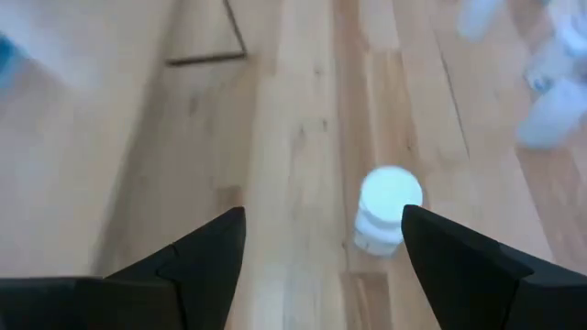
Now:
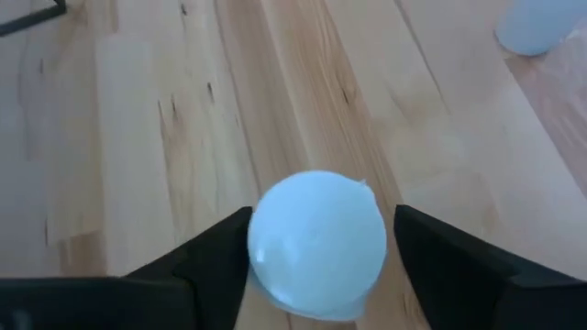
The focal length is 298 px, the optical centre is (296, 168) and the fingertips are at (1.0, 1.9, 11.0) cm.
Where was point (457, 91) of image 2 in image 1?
[479, 160]
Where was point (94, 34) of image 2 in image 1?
[259, 74]
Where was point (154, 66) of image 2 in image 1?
[293, 102]
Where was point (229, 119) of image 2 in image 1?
[333, 145]
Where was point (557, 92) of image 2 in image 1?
[546, 177]
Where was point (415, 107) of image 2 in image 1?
[451, 162]
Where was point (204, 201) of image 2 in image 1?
[310, 190]
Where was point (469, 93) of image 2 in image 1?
[487, 163]
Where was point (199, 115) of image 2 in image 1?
[315, 137]
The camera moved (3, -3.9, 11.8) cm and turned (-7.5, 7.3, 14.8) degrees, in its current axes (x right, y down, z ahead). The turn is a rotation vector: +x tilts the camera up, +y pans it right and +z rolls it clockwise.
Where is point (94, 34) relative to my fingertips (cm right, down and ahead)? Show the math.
Match in image 1: (259, 74)
Lens distortion: small
Without the rotation = (259, 74) rotated by (7.5, -7.3, -14.8) degrees = (187, 45)
Parallax in x = 187 - 94 = 93 px
Pixels from centre = 187 - 296 = -109 px
Depth = (focal length × move right - pixels from centre × move ahead) / parallax = (298 × 3 - (-109) × 11.8) / 93 = (894 - (-1286.2)) / 93 = 2180.2 / 93 = 23.4 cm
Right of the camera ≈ -16.1 cm
Down from the camera ≈ -10.7 cm
Offset = (right, down, depth) - fingertips = (-16.1, -10.7, 23.4) - (1.0, 1.9, 11.0) = (-17.1, -12.6, 12.4) cm
Would closing now pinch that exact spot? no
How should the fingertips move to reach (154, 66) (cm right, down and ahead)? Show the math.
Match in image 1: (293, 102)
Lens distortion: small
Without the rotation = (293, 102) rotated by (7.5, -7.3, -14.8) degrees = (231, 67)
Parallax in x = 231 - 154 = 77 px
Pixels from centre = 231 - 296 = -65 px
Depth = (focal length × move right - pixels from centre × move ahead) / parallax = (298 × 3 - (-65) × 11.8) / 77 = (894 - (-767)) / 77 = 1661 / 77 = 21.6 cm
Right of the camera ≈ -10.4 cm
Down from the camera ≈ -7.5 cm
Offset = (right, down, depth) - fingertips = (-10.4, -7.5, 21.6) - (1.0, 1.9, 11.0) = (-11.4, -9.4, 10.6) cm
Would closing now pinch that exact spot? no
